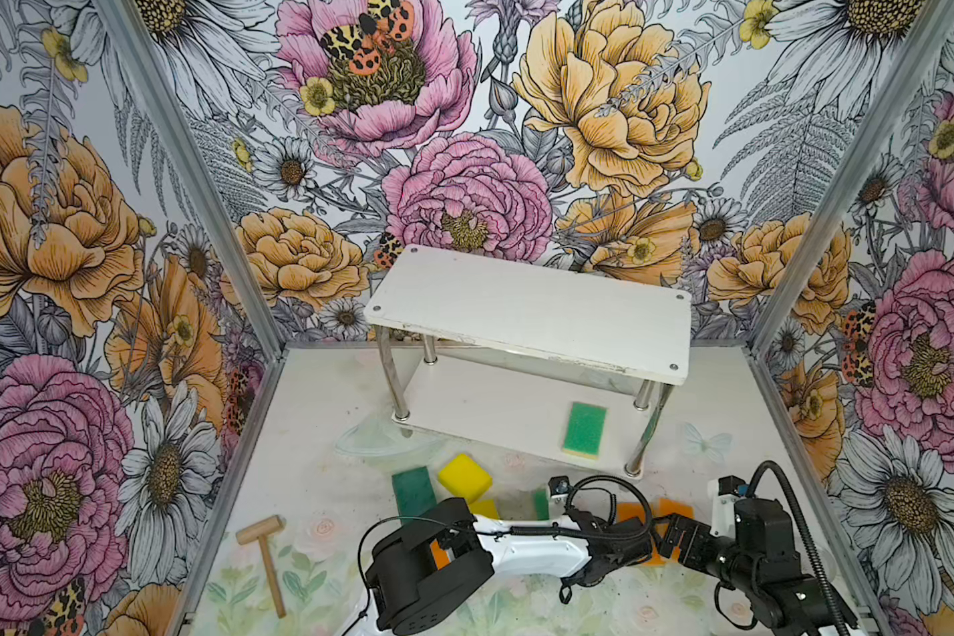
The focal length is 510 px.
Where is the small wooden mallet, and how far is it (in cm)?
(248, 532), 91.4 cm
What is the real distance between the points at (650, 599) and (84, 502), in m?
0.865
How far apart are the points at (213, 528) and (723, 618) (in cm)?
91.2
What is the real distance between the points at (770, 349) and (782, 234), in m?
0.301
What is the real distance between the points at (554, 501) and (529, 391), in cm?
31.0
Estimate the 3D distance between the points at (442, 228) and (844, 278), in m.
0.802
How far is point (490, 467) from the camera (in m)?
1.024
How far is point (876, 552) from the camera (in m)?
0.902
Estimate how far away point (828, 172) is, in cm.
96.7
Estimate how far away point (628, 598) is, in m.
0.854
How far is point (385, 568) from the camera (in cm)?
52.8
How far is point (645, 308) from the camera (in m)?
0.814
